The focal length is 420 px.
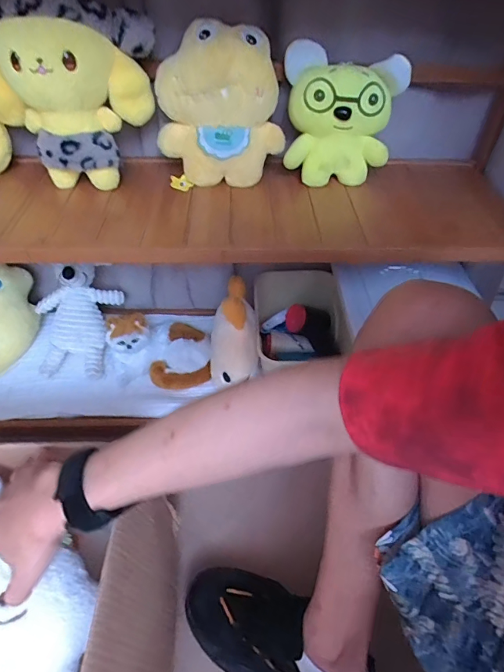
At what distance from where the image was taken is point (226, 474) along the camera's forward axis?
0.32 meters

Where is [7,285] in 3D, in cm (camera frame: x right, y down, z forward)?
(-47.4, -9.7, 80.8)

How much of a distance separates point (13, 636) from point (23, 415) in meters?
0.42

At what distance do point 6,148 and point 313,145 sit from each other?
0.47 metres

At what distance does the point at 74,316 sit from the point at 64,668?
57.3 cm

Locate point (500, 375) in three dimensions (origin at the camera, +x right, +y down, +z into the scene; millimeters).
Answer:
(129, 20, 216)

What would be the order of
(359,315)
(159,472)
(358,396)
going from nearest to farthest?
1. (358,396)
2. (159,472)
3. (359,315)

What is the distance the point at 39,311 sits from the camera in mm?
834

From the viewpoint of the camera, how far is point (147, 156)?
706 mm

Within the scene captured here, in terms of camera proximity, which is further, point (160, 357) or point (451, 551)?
point (160, 357)

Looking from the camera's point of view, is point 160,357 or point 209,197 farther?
point 160,357

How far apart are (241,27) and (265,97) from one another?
8.9 cm

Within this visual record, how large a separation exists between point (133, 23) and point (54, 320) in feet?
1.72

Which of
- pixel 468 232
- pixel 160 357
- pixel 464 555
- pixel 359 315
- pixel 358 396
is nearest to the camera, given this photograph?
pixel 358 396

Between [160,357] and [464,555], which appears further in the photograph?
[160,357]

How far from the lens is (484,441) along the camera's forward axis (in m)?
0.23

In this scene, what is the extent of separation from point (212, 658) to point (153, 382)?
447mm

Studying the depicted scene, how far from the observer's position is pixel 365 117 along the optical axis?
2.029 ft

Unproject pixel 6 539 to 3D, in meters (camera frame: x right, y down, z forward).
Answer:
(-0.205, 0.171, 0.348)

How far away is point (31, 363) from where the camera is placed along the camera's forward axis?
816 mm

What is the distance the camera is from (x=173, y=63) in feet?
1.80

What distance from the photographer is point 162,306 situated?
3.162ft

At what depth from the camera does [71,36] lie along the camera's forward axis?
0.51 meters
